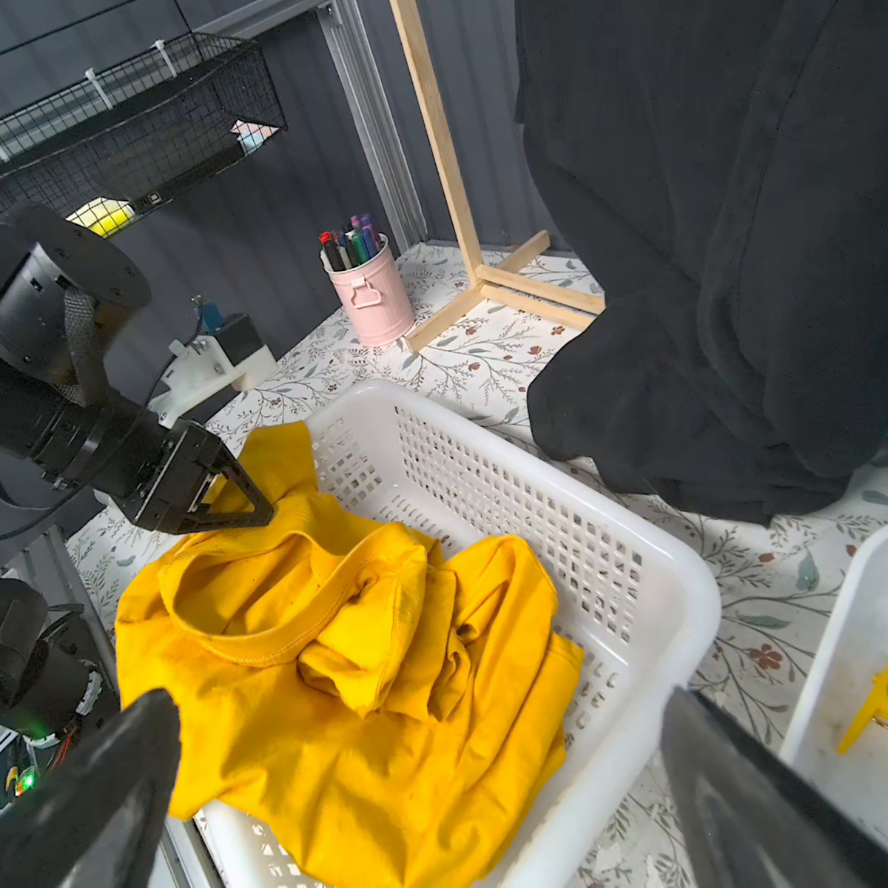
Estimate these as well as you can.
What's the along-axis gap between the gripper tips and the yellow clothespin located at column 883, row 719? Answer: Still 112 mm.
Does the yellow clothespin located at column 883, row 719 lie on the left-hand or right-hand side of the gripper? Answer: From what I can see, right.
